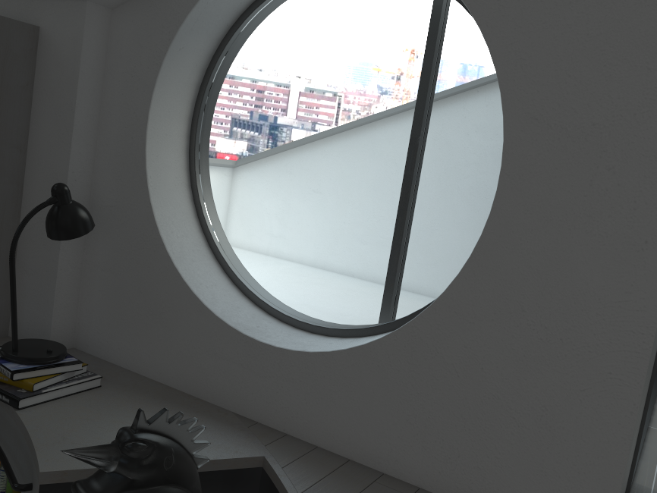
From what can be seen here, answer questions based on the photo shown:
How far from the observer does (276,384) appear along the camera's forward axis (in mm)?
2473

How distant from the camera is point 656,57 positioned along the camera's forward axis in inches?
71.3

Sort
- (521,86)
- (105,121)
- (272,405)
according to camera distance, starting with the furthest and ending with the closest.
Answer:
1. (105,121)
2. (272,405)
3. (521,86)

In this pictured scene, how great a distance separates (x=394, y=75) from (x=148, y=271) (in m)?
31.8

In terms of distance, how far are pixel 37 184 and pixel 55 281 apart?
0.43 metres

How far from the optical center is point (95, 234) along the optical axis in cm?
291

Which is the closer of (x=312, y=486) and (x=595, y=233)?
(x=595, y=233)

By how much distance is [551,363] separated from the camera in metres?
1.99

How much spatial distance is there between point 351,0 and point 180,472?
3321 cm

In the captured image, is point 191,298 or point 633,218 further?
point 191,298

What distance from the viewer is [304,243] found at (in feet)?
75.2

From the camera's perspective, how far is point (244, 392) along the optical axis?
8.36 ft

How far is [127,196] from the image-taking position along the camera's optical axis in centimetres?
281

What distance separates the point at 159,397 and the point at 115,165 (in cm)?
98

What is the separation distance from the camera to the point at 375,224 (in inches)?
893

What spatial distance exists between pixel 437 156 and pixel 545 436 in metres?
37.9

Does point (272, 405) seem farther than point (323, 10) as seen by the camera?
No

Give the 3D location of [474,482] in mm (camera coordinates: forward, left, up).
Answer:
(2117, -458, -740)

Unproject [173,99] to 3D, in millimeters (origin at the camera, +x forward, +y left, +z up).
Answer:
(2821, 653, 618)

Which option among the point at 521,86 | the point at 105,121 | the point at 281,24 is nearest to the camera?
the point at 521,86

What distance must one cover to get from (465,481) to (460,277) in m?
0.64

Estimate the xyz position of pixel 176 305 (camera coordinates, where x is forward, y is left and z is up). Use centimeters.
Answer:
(270, 61, -23)

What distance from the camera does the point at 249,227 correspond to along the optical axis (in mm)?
22975
